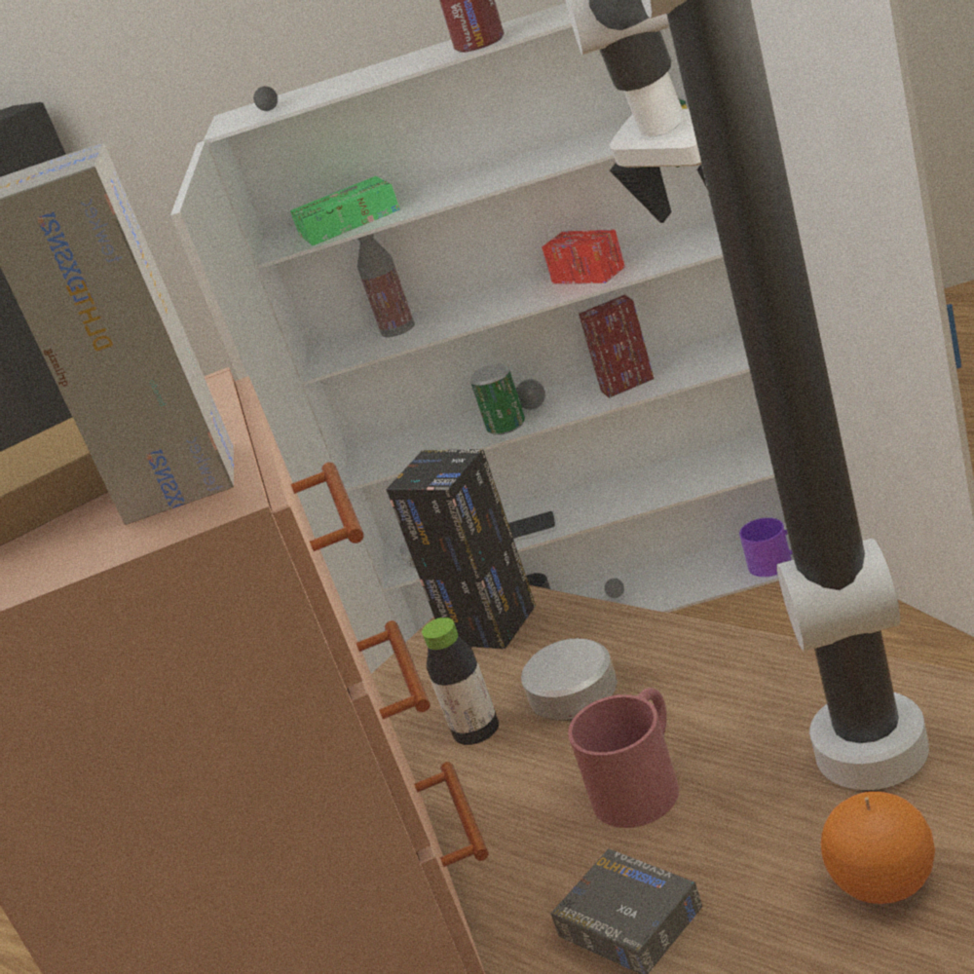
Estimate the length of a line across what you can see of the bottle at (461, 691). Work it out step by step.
Actual size: about 12.6 cm
Opposite edges: (434, 619), (481, 742)
Apparent size = sqrt((481 - 434)^2 + (742 - 619)^2) = 132 px
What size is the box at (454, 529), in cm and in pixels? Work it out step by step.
Actual size: about 21.0 cm
Opposite edges: (428, 450), (494, 648)
Apparent size = sqrt((494 - 428)^2 + (648 - 450)^2) = 209 px
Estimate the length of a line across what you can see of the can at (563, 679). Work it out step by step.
Actual size: about 8.4 cm
Opposite edges: (527, 698), (609, 657)
Apparent size = sqrt((609 - 527)^2 + (698 - 657)^2) = 92 px
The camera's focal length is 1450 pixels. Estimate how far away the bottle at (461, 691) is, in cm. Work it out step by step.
Depth = focal length * actual size / apparent size = 1450 * 12.6 / 132 = 138.4 cm
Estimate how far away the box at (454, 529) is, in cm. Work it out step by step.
Depth = focal length * actual size / apparent size = 1450 * 21.0 / 209 = 145.7 cm
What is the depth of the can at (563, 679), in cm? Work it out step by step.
Depth = focal length * actual size / apparent size = 1450 * 8.4 / 92 = 132.4 cm
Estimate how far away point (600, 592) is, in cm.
288.4
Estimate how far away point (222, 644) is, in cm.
88.6
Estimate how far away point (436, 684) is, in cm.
131.1
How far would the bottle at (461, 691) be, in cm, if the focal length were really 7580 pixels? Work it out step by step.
Depth = focal length * actual size / apparent size = 7580 * 12.6 / 132 = 723.5 cm
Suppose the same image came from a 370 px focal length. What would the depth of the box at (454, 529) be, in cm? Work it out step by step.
Depth = focal length * actual size / apparent size = 370 * 21.0 / 209 = 37.2 cm
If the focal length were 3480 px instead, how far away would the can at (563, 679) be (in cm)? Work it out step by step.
Depth = focal length * actual size / apparent size = 3480 * 8.4 / 92 = 317.7 cm
